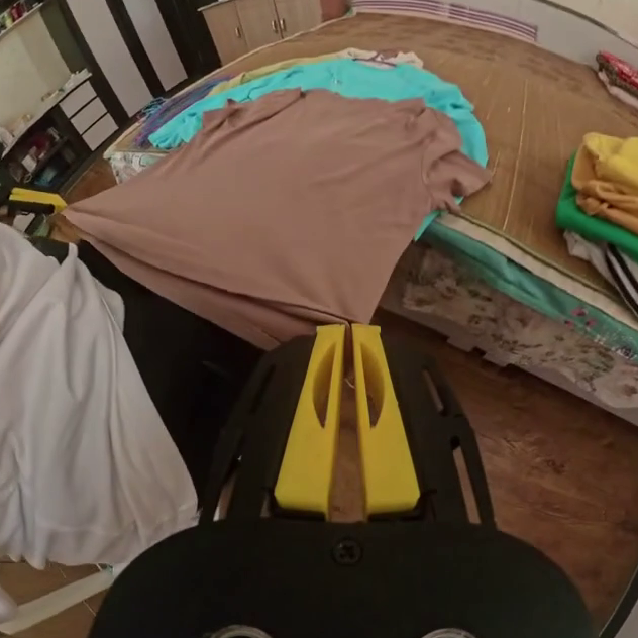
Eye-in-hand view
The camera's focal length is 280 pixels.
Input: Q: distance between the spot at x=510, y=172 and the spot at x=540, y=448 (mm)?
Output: 764 millimeters
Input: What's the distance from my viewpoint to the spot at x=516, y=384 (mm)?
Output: 719 millimeters
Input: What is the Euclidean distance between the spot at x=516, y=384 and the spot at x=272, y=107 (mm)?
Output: 985 millimeters
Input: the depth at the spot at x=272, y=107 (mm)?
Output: 518 millimeters
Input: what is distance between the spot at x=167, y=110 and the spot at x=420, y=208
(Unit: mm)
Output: 924 millimeters
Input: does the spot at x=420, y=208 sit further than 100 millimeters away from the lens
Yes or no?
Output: yes
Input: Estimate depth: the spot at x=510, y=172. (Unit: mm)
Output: 408 millimeters
